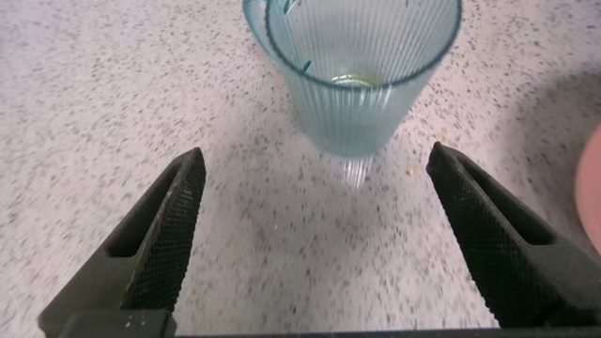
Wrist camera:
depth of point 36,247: 23.3 centimetres
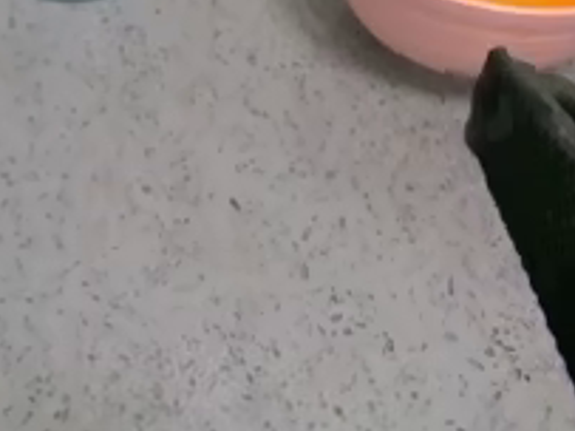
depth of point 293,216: 40.0 centimetres
